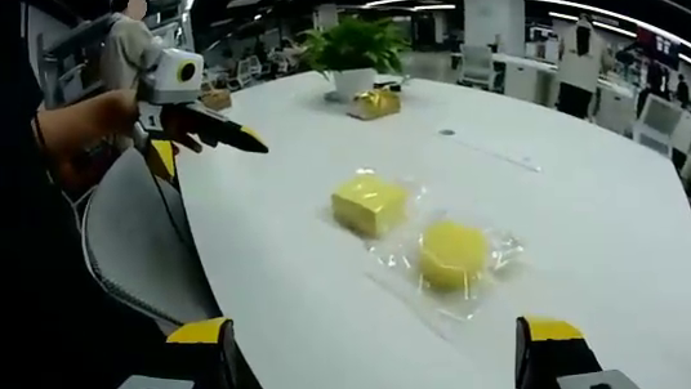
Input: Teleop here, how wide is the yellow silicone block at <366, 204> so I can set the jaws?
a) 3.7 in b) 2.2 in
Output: a
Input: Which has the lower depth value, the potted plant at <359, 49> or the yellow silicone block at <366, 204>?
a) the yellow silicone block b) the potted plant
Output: a
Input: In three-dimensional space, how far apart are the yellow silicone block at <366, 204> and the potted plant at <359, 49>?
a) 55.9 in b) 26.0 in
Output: b
